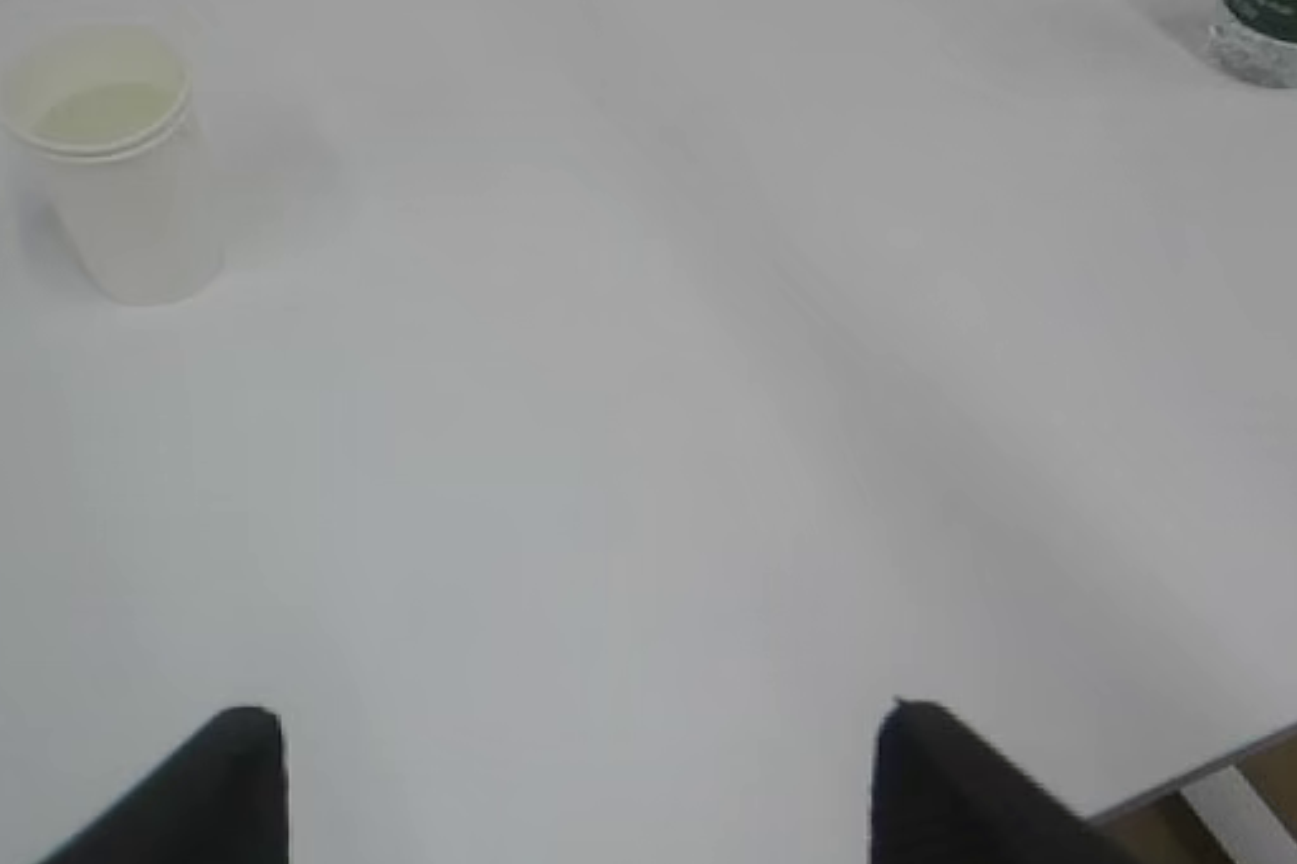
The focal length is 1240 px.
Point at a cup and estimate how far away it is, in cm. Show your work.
Pixel: (97, 100)
Opposite edges: (54, 203), (196, 125)
Size in pixels = √((196 − 54)² + (203 − 125)²) = 162 px
True size ≈ 5.8 cm
Depth = focal length × true size / size in pixels = 1240 × 5.8 / 162 = 44.4 cm
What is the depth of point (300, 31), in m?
0.600
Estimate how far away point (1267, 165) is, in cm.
53.7
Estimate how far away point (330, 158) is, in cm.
54.5
